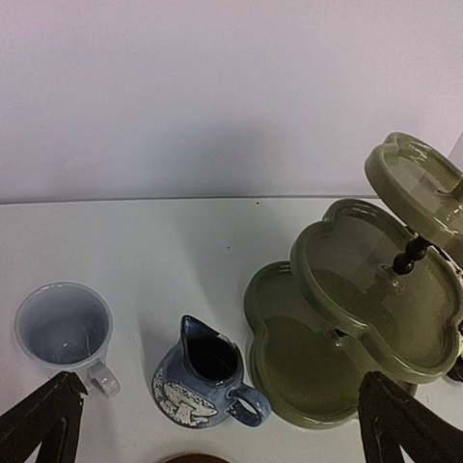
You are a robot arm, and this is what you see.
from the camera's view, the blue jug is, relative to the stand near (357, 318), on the left.
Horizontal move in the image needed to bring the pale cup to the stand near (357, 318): right.
